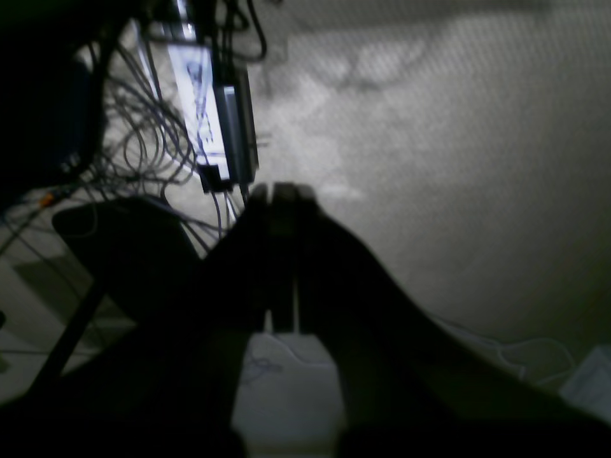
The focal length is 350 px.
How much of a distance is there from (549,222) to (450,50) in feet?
1.594

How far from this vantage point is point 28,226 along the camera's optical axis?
80.1 centimetres

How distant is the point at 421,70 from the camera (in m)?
0.608

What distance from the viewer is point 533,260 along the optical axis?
90.1 centimetres

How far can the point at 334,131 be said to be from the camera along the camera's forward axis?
0.671 meters

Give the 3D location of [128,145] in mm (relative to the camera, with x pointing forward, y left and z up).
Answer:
(662, 346, 163)

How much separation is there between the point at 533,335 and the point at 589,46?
837 mm

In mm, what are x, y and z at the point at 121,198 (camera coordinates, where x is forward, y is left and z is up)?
(741, 403, 66)

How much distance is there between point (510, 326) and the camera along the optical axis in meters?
1.063

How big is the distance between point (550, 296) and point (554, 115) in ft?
1.806

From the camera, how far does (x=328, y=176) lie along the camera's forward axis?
2.397 feet

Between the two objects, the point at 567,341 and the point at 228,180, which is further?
the point at 567,341

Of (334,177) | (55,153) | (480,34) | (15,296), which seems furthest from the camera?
(15,296)

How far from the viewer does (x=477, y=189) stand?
0.765 meters

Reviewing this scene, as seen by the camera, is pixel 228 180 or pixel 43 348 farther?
pixel 43 348

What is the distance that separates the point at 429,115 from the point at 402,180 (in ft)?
0.470

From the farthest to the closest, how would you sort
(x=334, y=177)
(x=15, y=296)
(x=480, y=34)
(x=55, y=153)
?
(x=15, y=296) > (x=334, y=177) > (x=480, y=34) > (x=55, y=153)

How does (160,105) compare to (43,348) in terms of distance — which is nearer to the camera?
(160,105)

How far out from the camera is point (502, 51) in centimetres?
59.3

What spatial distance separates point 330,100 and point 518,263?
0.648 meters

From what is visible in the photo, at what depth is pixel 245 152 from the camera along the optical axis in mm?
650

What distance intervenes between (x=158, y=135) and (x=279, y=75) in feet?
0.841

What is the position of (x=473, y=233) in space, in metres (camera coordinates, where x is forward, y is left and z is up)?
(0.840, -0.393, -0.011)
